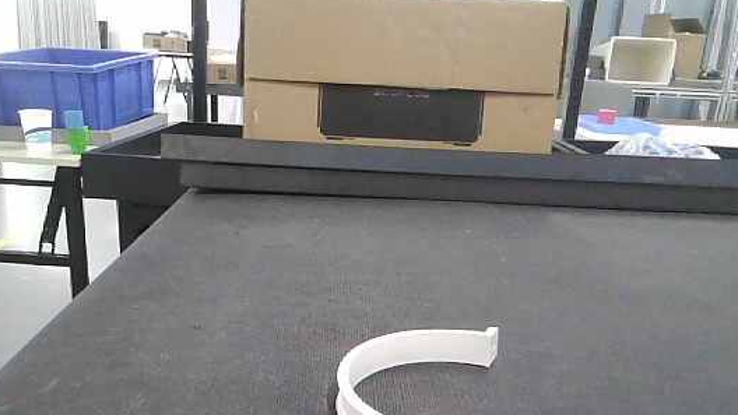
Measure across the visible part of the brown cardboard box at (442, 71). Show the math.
Actual size ≈ 46.7 cm
Endpoints: (244, 62), (559, 77)
Size in pixels = √((559 - 244)² + (77 - 62)²) = 315 px
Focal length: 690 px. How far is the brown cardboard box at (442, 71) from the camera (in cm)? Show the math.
Depth = focal length · actual size / size in pixels = 690 · 46.7 / 315 = 102.3 cm
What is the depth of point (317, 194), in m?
1.065
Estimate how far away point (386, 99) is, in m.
1.039
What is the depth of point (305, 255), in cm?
78.0
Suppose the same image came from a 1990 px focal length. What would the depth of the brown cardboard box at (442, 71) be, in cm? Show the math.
Depth = focal length · actual size / size in pixels = 1990 · 46.7 / 315 = 295.0 cm
